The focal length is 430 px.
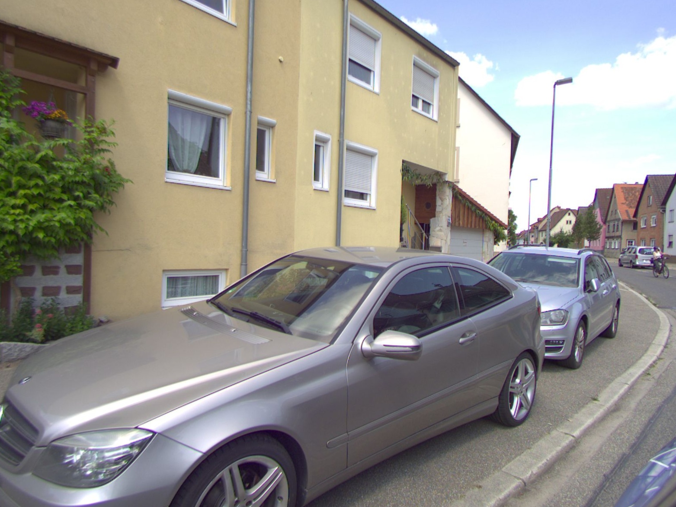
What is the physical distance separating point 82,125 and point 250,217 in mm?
3155

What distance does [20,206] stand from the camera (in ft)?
15.3

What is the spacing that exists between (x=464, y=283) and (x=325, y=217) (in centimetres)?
624

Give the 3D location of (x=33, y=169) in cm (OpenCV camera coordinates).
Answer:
(-340, -90, 464)

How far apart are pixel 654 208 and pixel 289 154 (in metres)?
62.2

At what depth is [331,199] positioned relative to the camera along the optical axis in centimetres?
932

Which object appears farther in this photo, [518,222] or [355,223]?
[518,222]

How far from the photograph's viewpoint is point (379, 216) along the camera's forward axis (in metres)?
10.7

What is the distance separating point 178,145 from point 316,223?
323cm

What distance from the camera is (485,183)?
2295 centimetres

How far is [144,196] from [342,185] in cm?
445

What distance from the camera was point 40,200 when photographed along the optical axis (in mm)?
4735

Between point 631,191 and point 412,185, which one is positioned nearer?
point 412,185

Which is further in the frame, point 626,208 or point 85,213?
point 626,208

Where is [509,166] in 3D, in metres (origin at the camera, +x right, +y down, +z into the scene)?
(10.88, -5.33, 27.78)

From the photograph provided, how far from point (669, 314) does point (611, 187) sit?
81.6 metres

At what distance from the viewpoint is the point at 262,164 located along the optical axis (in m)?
8.17

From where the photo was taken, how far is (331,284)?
3.94 metres

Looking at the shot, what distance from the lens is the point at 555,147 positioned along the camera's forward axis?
1852cm

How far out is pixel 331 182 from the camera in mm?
9307

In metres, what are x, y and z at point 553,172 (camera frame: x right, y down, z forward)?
(9.07, -3.30, 18.52)

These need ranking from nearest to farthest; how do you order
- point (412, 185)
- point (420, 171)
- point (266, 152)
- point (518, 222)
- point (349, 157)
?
point (266, 152) → point (349, 157) → point (420, 171) → point (412, 185) → point (518, 222)

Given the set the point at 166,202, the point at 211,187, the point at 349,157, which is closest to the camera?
the point at 166,202
